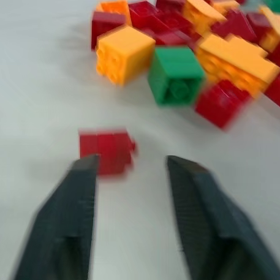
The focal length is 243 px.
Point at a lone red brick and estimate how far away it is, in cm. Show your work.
Position in the image: (106, 150)
Edge pixels: (106, 131), (109, 177)
Size in the image = √((109 − 106)² + (177 − 131)²) = 46 px
Actual size ≈ 2.9 cm
Distance = focal length × actual size ÷ size in the image = 243 × 2.9 ÷ 46 = 15.3 cm
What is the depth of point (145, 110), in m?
0.198
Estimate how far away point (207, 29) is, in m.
0.247
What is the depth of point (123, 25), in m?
0.228
